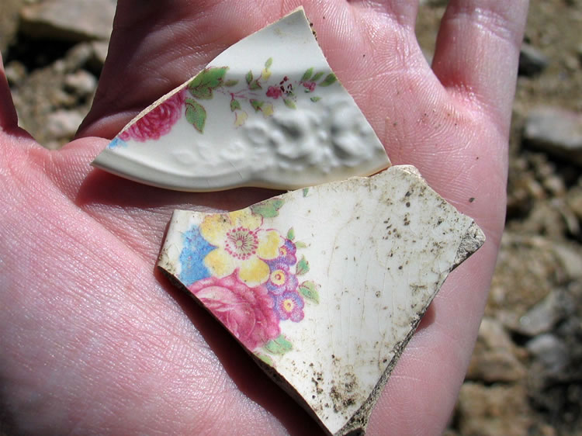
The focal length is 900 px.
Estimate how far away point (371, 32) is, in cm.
19.4
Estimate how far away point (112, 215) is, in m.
0.171
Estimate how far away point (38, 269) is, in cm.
15.9
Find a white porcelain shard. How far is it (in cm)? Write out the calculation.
Pixel: (323, 282)
Edge pixels: (198, 299), (482, 243)
Apparent size = sqrt((482 - 198)^2 + (299 - 243)^2) = 289 px
True size ≈ 5.5 cm
Depth = focal length * true size / apparent size = 900 * 5.5 / 289 = 17.1 cm
